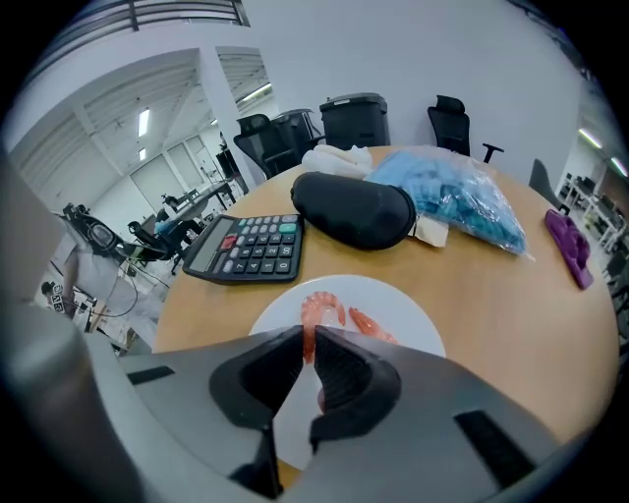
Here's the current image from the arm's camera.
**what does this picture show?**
a gripper reaching over a white plate of shrimp on a round wooden table, with a calculator, a black case and a bag of blue stuff nearby.

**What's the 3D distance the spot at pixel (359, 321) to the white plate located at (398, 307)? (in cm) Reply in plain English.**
The Euclidean distance from the spot at pixel (359, 321) to the white plate located at (398, 307) measures 3.3 centimeters.

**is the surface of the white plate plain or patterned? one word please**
plain

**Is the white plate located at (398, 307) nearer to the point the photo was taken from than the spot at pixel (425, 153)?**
yep

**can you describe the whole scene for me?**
a black and grey gripper is held over a white plate with pinkish shrimp on a round wooden table. around the plate are a calculator, a black case, a clear bag of blue items and a purple object off to the right. behind the table there's an office-like space with black chairs, dark bins and white walls.

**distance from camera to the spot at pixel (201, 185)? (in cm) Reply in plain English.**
The estimated depth of the spot at pixel (201, 185) from the camera is 398.7 centimeters.

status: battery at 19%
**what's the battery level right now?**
the battery is at 19%.

